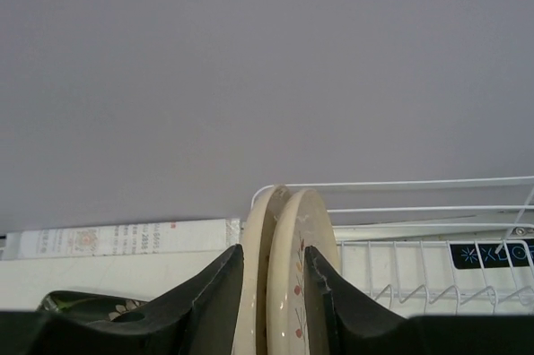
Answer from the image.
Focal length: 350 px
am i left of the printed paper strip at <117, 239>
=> no
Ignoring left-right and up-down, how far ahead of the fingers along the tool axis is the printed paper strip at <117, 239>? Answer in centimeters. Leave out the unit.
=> 18.6
